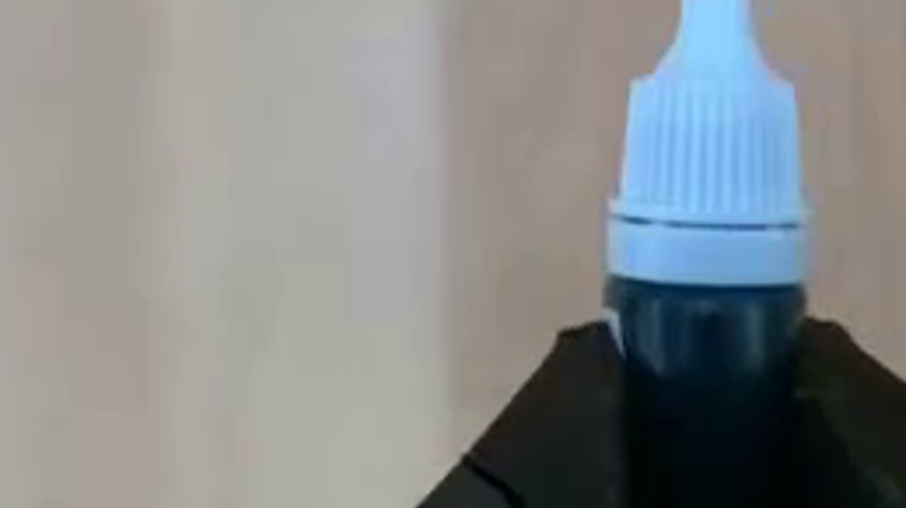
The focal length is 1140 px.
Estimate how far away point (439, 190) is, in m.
0.18
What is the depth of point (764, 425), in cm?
9.1
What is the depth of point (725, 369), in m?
0.09
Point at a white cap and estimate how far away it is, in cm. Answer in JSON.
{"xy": [708, 134], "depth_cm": 9.8}
